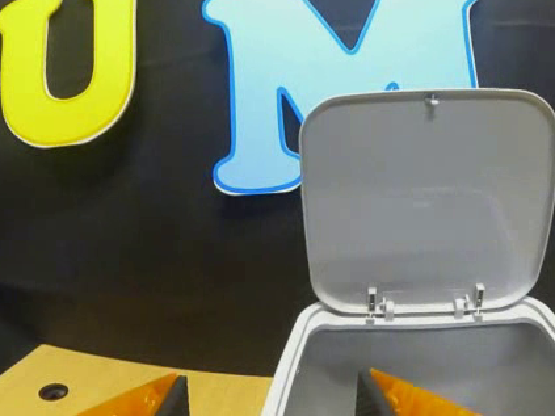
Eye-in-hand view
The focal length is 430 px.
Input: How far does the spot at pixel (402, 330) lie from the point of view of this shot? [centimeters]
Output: 31.5 centimeters
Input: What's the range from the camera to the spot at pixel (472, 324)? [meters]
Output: 0.298 meters
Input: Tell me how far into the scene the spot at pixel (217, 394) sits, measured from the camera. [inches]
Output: 22.7 inches
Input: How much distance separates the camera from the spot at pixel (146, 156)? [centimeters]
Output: 53.7 centimeters
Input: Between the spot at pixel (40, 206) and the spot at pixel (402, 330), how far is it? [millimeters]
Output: 560 millimeters
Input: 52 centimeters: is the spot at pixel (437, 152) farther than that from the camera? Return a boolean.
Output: false
